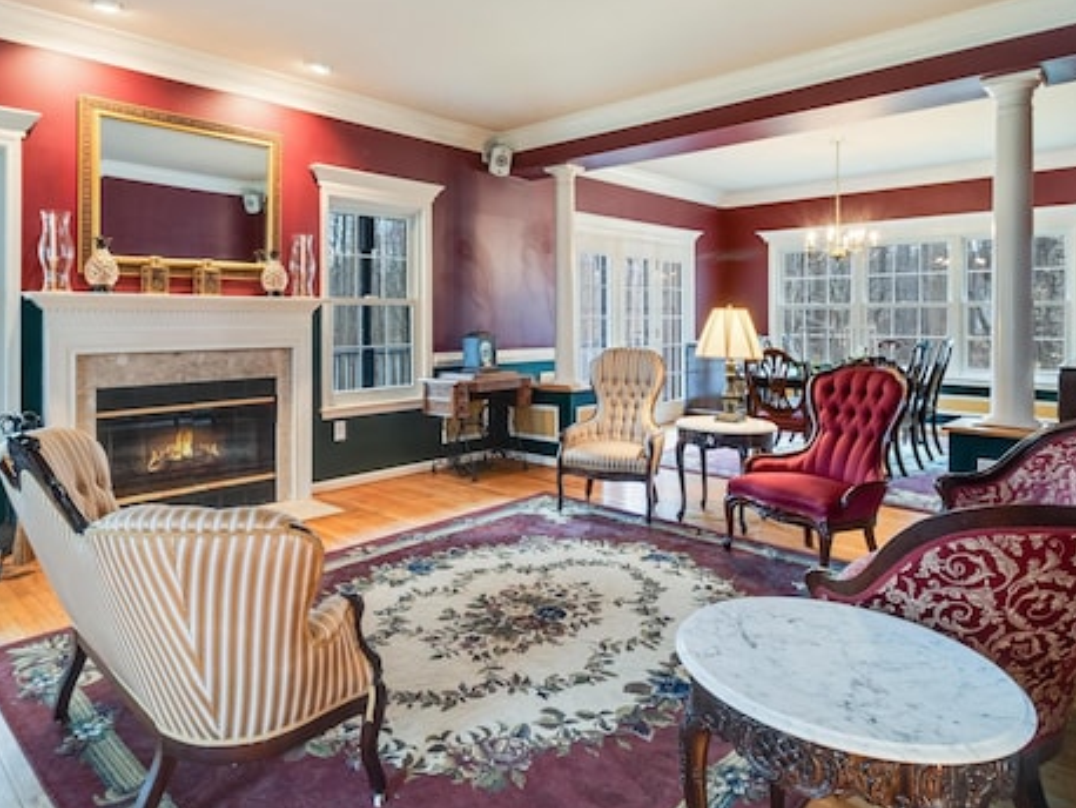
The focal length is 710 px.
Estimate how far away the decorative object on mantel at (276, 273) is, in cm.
474.2
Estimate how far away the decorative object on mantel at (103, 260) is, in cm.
400.4
